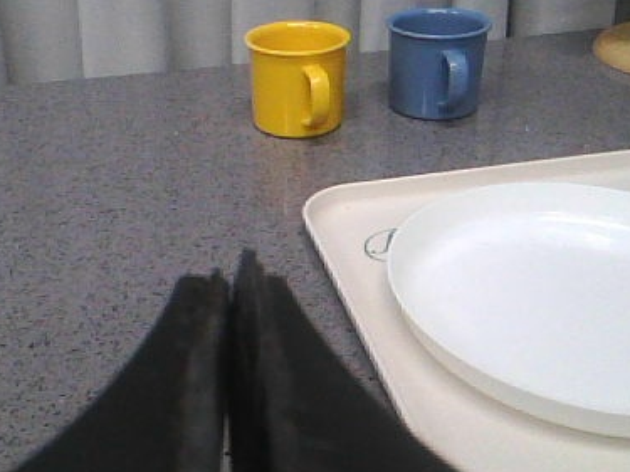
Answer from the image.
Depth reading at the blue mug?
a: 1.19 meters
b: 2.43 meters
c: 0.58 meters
c
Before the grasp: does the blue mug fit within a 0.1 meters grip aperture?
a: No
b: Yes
b
